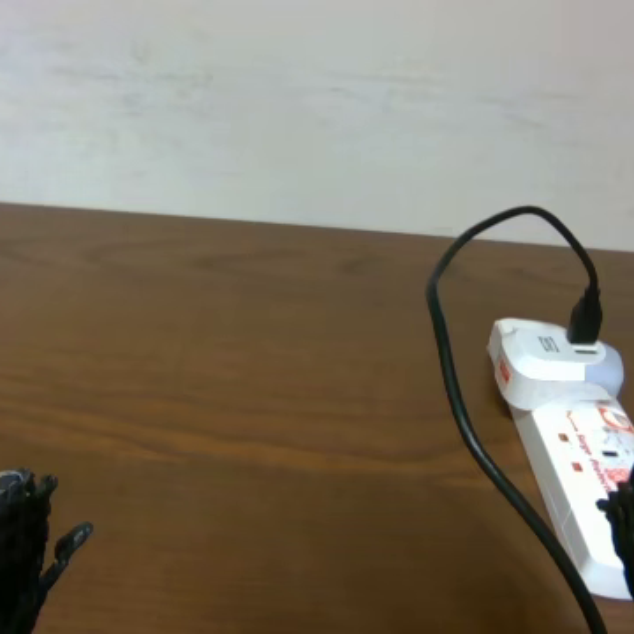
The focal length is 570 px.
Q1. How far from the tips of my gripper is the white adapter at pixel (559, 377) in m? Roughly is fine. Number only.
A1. 0.27

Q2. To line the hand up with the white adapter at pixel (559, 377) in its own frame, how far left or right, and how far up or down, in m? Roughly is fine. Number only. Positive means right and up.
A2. (0.14, -0.10)

